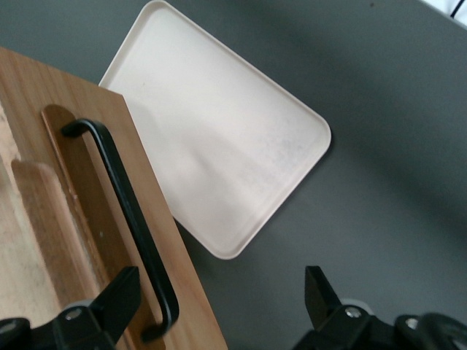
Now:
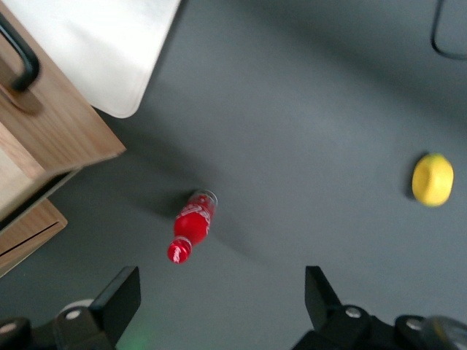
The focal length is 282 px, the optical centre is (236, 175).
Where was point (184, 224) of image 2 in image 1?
out of view
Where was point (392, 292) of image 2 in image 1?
out of view
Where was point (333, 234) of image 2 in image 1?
out of view
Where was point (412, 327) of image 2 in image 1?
on the gripper
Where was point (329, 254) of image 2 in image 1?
out of view
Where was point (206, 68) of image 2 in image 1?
[328, 233]
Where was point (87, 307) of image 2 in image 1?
on the gripper
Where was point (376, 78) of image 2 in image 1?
out of view
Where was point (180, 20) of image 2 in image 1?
[312, 177]
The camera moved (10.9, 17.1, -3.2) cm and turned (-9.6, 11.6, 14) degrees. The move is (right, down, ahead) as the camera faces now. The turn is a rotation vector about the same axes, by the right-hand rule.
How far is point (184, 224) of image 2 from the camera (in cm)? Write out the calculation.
In image 1: out of view, so can't triangulate
Estimated depth ≈ 40.3 cm
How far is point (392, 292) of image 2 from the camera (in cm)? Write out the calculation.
In image 1: out of view, so can't triangulate
Estimated depth ≈ 56.3 cm
